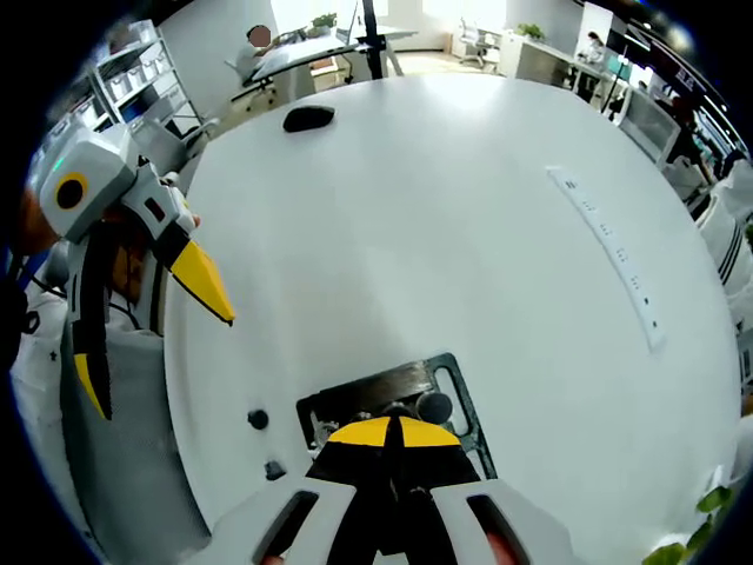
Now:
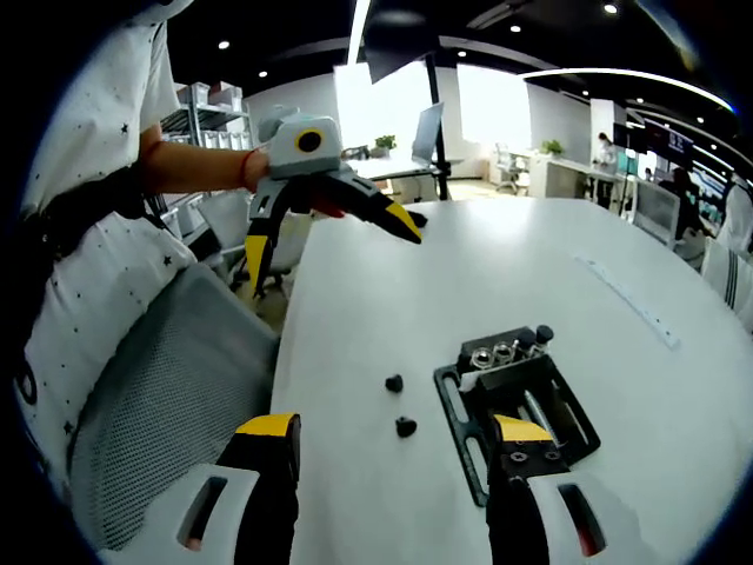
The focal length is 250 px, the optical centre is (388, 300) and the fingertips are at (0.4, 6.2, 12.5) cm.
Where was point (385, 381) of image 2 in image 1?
[247, 417]
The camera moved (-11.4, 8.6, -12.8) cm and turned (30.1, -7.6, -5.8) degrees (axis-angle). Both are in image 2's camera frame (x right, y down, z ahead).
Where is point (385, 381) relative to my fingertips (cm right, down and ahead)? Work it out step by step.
Same point in image 1: (247, 417)
Lens distortion: too large to triangulate
Depth ~ 24.6 cm
Right of the camera ~ -0.3 cm
Down from the camera ~ 8.3 cm
From the fingertips = (right, down, depth) - fingertips = (-0.3, 8.3, 24.6) - (0.4, 6.2, 12.5) = (-0.7, 2.1, 12.1) cm
Between the fingers? no
